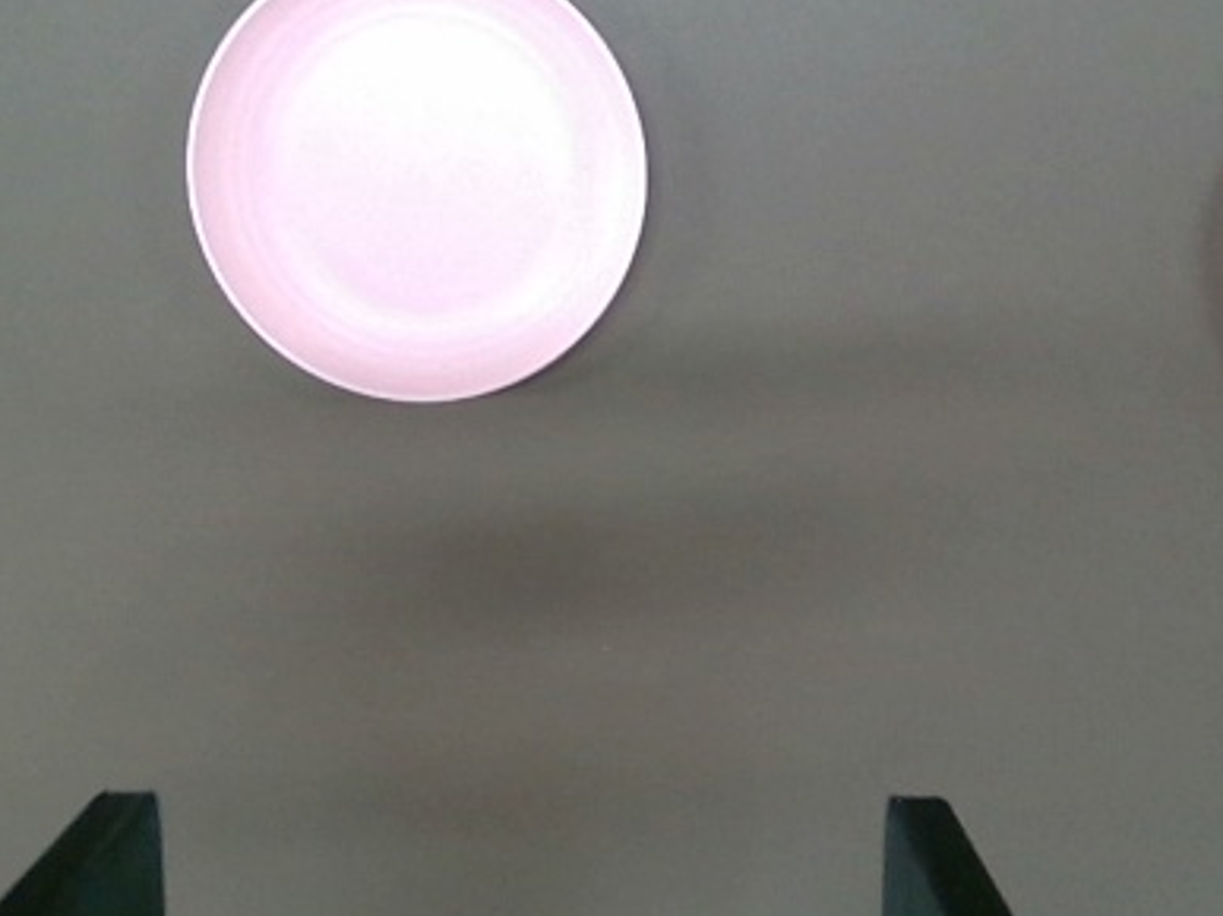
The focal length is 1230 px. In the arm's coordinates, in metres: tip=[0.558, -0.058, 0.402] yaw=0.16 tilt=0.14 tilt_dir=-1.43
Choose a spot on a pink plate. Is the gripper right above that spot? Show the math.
Pink plate: pixel (418, 172)
Going straight down, the gripper lands at: (582, 304)
Error right in the picture: about -0.071 m
Error up in the picture: about 0.059 m
Picture right, in the arm's axes = (cos(yaw), sin(yaw)) = (cos(0.16), sin(0.16)) = (0.987, 0.159)
Picture up, in the arm's axes = (-sin(yaw), cos(yaw)) = (-0.159, 0.987)
Move = error right * picture right + error up * picture up = -0.071 * (0.987, 0.159) + 0.059 * (-0.159, 0.987) = (-0.079, 0.047) m
Goal = tip + move = (0.558, -0.058) + (-0.079, 0.047) = (0.479, -0.011) m
Length of the move = sqrt((-0.079)^2 + 0.047^2) = 0.092 m
Lined up (within 0.02 m)? 0.092 >= 0.02, so no
